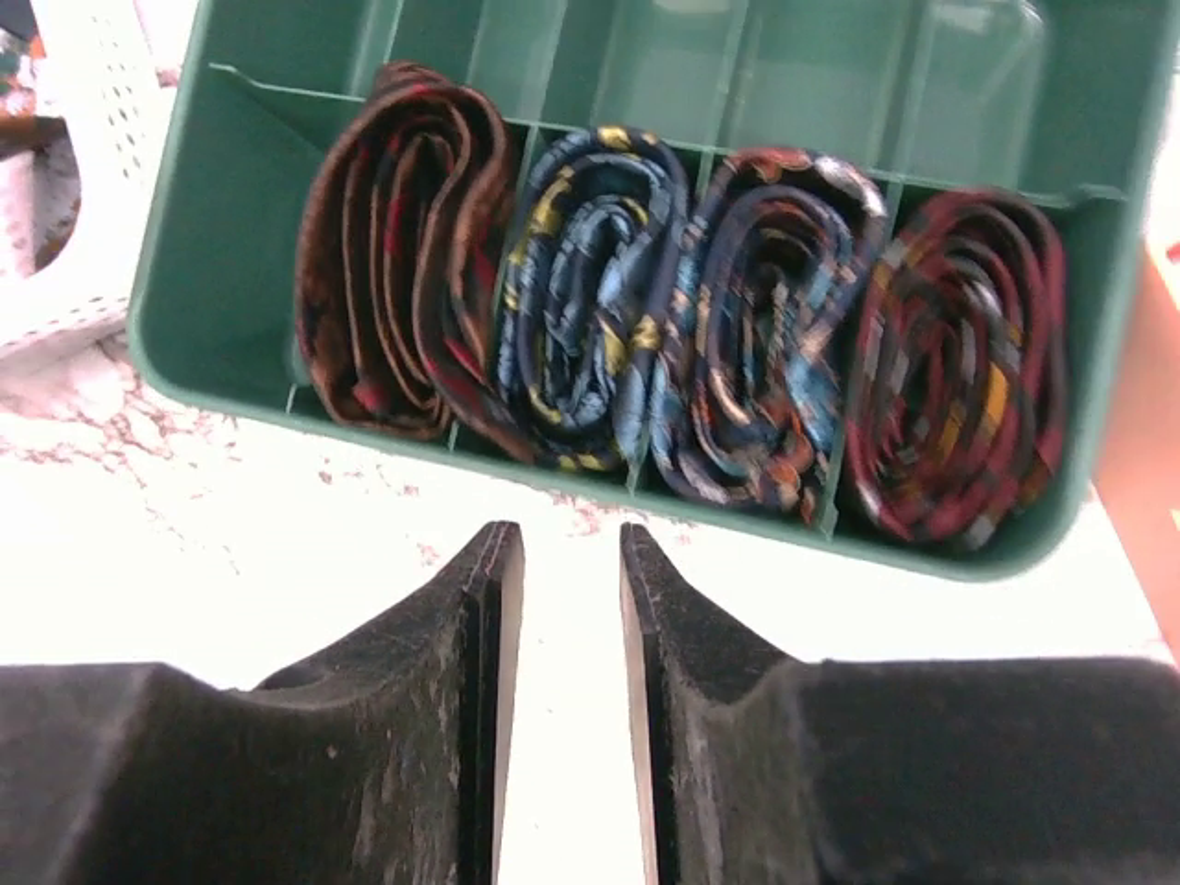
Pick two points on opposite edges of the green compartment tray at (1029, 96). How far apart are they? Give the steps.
True size ≈ 30.4 cm
Edges: (169, 139), (1131, 300)
Size in pixels = √((1131 − 169)² + (300 − 139)²) = 975 px
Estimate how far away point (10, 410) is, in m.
0.35
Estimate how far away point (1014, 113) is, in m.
0.27
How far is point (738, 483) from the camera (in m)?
0.23
